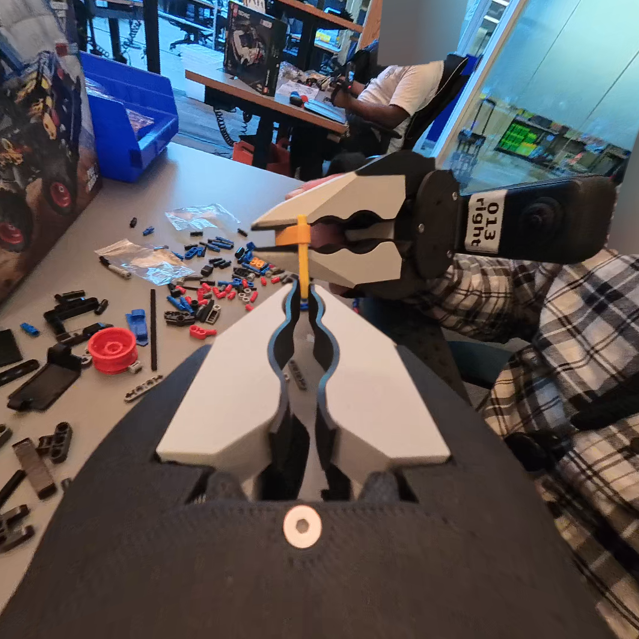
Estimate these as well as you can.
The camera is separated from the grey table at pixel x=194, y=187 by 468 mm.
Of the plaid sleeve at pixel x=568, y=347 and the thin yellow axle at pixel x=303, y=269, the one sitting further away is the plaid sleeve.
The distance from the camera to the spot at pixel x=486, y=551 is 48 mm.
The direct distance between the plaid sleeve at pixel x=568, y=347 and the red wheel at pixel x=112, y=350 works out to 368 mm.
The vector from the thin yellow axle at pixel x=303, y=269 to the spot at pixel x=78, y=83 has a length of 367 mm.
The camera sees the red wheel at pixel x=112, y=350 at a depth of 224 mm.
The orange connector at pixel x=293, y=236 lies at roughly 146 mm from the camera.
